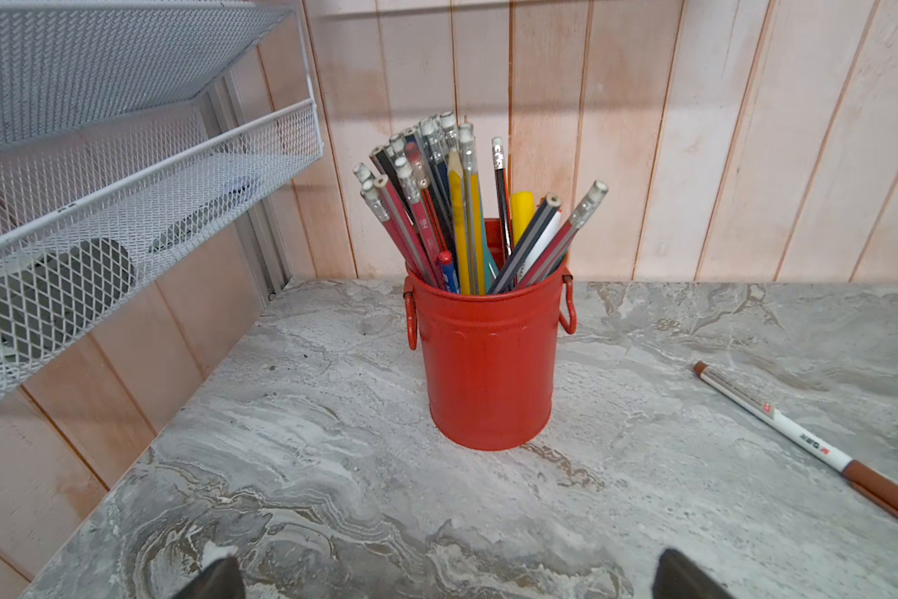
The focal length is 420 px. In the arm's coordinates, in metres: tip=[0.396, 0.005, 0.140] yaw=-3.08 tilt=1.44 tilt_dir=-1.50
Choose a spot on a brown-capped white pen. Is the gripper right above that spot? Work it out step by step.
Brown-capped white pen: pixel (819, 448)
Where the gripper would land: below the image
Gap right in the image ≈ 0.215 m
Gap up in the image ≈ 0.120 m
Image right, in the arm's axes = (cos(yaw), sin(yaw)) = (cos(-3.08), sin(-3.08)) = (-0.998, -0.062)
Image up, in the arm's axes = (-sin(yaw), cos(yaw)) = (0.062, -0.998)
Move = gap right × image right + gap up × image up = 0.215 × (-0.998, -0.062) + 0.120 × (0.062, -0.998) = (-0.207, -0.133) m
Goal = tip + move = (0.396, 0.005) + (-0.207, -0.133) = (0.189, -0.128) m
Length of the move = √((-0.207)² + (-0.133)²) = 0.246 m
Lined up (within 0.02 m)? 0.246 ≥ 0.02, so no
